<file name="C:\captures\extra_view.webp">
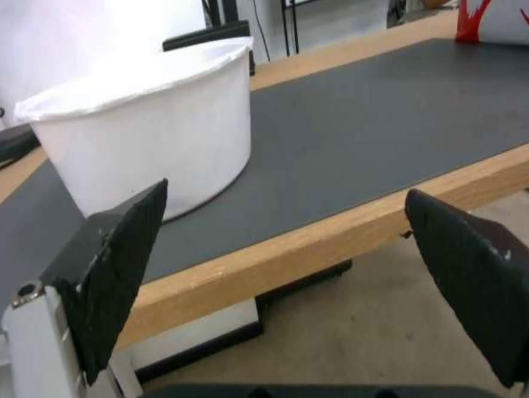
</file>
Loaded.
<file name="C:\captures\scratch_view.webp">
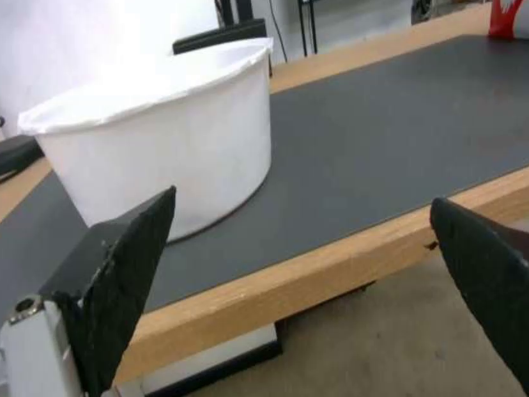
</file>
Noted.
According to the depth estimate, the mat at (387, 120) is 377 mm from the camera.
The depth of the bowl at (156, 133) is 227 mm.
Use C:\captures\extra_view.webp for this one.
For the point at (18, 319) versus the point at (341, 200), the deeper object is the point at (341, 200).
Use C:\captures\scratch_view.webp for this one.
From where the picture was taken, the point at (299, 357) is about 1119 mm away.
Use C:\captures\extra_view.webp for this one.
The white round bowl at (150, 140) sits 232 mm from the camera.
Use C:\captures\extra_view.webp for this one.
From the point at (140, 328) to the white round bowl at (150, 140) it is 111 mm.
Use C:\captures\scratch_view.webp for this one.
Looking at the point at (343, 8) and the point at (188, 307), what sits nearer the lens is the point at (188, 307).
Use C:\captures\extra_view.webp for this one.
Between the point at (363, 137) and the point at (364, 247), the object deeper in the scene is the point at (363, 137).
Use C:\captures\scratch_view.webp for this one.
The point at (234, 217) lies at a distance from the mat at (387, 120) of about 216 mm.
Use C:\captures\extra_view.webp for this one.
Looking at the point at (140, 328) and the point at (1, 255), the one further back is the point at (1, 255).
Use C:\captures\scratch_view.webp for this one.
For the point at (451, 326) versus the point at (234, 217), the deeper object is the point at (451, 326).
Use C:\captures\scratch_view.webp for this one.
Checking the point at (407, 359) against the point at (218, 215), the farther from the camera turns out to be the point at (407, 359).
